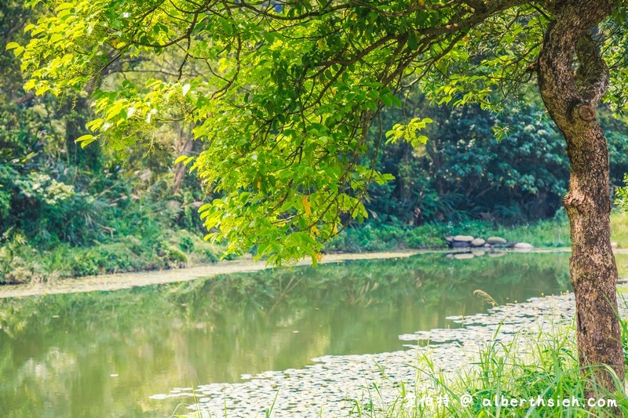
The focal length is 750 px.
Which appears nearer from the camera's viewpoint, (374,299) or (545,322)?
(545,322)

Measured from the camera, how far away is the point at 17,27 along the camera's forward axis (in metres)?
15.7

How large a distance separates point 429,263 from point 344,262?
2.34 m

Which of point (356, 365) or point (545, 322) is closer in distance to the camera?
point (356, 365)

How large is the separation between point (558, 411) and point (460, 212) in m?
23.8

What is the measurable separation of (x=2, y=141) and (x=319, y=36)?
1331cm

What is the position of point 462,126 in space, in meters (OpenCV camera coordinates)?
(5.15, -2.85, 25.83)

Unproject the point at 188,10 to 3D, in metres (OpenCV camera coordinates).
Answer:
(-0.70, -1.12, 4.20)

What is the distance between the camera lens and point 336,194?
167 inches

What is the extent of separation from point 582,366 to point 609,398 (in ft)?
0.83

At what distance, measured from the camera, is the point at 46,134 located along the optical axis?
667 inches

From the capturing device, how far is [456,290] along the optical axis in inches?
595

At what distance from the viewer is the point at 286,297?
14.7 metres

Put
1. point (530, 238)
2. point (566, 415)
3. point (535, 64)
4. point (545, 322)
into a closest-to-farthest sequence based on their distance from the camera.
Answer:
1. point (566, 415)
2. point (535, 64)
3. point (545, 322)
4. point (530, 238)

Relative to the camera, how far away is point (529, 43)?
6246mm

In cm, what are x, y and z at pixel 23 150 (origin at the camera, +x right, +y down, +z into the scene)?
(-624, -125, 1606)

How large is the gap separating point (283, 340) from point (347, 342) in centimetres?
90

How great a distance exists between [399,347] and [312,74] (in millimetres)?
5731

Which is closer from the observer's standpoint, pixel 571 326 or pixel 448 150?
pixel 571 326

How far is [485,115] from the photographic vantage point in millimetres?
25828

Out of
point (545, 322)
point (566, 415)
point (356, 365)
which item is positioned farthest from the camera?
point (545, 322)

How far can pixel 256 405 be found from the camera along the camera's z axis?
6789 mm

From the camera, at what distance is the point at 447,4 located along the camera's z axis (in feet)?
13.8
